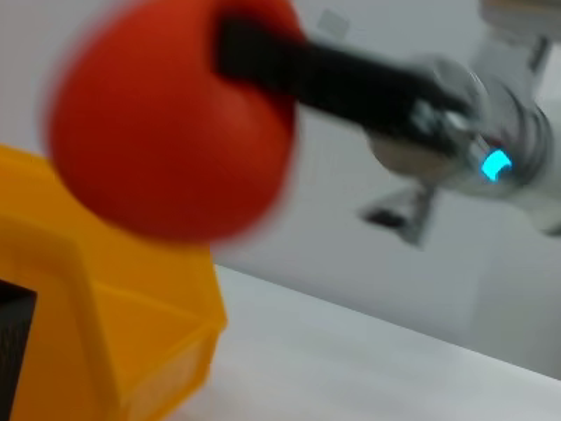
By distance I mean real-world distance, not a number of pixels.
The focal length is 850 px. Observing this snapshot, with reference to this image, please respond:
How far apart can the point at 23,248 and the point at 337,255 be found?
0.494 metres

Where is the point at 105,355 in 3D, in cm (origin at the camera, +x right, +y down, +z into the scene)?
(-7.2, 6.0, 35.5)

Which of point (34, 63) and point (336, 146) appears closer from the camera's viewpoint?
point (34, 63)

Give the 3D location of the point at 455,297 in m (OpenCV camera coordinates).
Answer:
(0.164, 0.081, 0.805)

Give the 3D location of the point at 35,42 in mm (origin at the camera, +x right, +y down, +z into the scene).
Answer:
(-202, -139, 702)

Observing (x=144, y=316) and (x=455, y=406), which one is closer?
(x=144, y=316)

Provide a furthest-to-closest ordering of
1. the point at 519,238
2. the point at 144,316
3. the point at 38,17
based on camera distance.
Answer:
the point at 519,238, the point at 38,17, the point at 144,316

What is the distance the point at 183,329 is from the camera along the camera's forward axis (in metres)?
0.474

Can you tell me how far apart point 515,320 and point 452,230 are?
1702 millimetres

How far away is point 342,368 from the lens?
0.645 m

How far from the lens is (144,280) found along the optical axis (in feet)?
1.584

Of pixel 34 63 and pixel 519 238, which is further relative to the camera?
pixel 519 238

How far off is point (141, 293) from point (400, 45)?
0.416m

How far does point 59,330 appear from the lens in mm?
361

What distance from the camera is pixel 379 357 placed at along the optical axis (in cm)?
69.3

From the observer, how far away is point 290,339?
2.231 ft

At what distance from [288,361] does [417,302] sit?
0.223 meters

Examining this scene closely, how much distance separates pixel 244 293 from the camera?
769mm

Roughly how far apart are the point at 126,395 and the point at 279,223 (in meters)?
0.479

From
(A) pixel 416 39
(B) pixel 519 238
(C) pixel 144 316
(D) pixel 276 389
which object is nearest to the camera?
(C) pixel 144 316

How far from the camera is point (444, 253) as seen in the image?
2.637 ft

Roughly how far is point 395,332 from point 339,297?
0.256 ft

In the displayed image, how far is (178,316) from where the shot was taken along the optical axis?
0.477 metres
